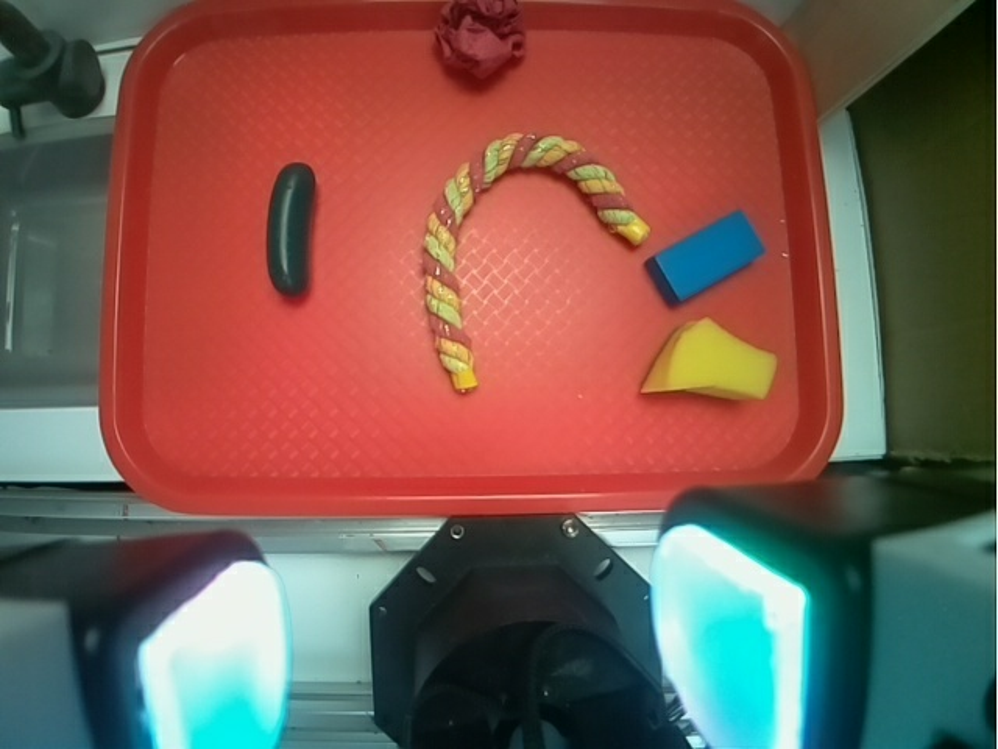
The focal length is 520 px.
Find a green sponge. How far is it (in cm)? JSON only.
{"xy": [710, 364], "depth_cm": 27.0}
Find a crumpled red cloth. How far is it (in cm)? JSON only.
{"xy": [479, 38], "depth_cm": 27.3}
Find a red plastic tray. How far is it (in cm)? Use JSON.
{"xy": [158, 453], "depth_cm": 28.4}
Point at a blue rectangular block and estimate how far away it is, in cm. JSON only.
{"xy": [705, 258], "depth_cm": 28.5}
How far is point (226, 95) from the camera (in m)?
0.297
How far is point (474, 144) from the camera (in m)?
0.296
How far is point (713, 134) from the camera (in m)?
0.299
